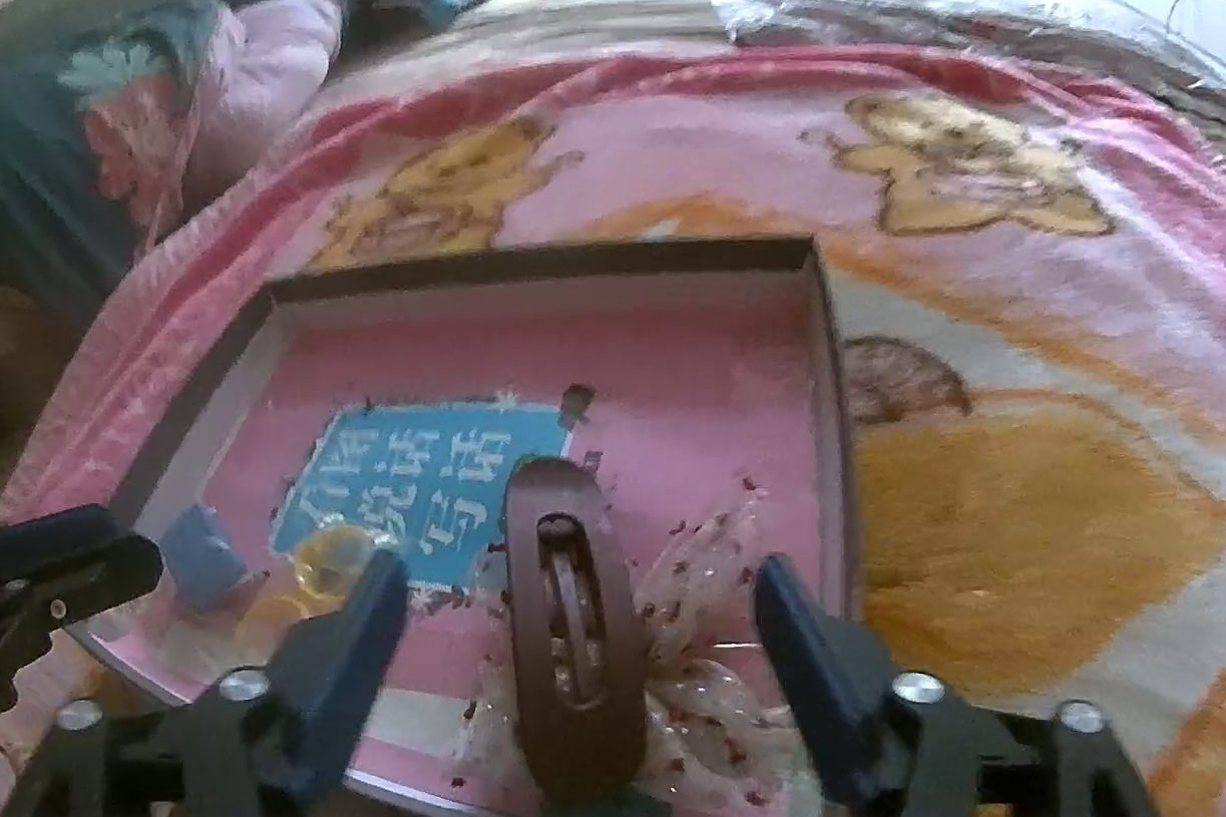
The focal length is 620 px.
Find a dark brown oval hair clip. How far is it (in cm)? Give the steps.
Pixel: (576, 629)
Edge pixels: (513, 633), (642, 626)
Apparent size = sqrt((642 - 513)^2 + (633 - 626)^2) = 129 px
True size: about 3.3 cm
Depth = focal length * true size / apparent size = 620 * 3.3 / 129 = 15.9 cm
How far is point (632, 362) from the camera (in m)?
0.259
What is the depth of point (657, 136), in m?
0.409
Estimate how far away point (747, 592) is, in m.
0.155
